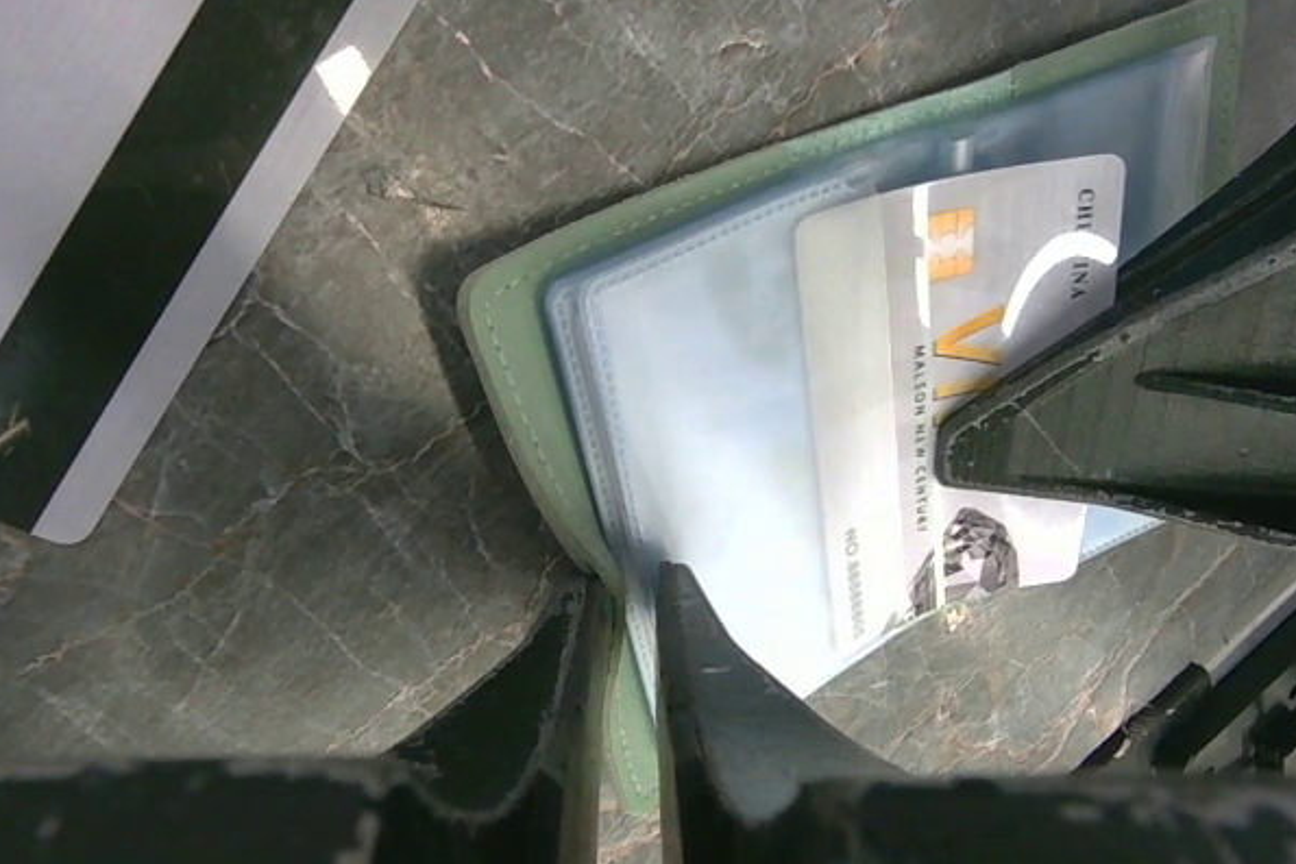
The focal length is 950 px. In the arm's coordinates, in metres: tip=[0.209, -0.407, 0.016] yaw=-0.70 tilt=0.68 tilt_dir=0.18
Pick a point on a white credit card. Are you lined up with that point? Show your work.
White credit card: pixel (955, 270)
Going straight down, the gripper lands at: (604, 564)
Offset right in the picture: about 0.060 m
Offset up in the picture: about 0.045 m
Picture right, in the arm's axes = (cos(yaw), sin(yaw)) = (cos(-0.70), sin(-0.70)) = (0.765, -0.644)
Picture up, in the arm's axes = (-sin(yaw), cos(yaw)) = (0.644, 0.765)
Move = offset right * picture right + offset up * picture up = 0.060 * (0.765, -0.644) + 0.045 * (0.644, 0.765) = (0.075, -0.004) m
Goal = tip + move = (0.209, -0.407) + (0.075, -0.004) = (0.284, -0.411) m
Distance to move = sqrt(0.075^2 + (-0.004)^2) = 0.075 m
Lined up (within 0.02 m)? 0.075 >= 0.02, so no
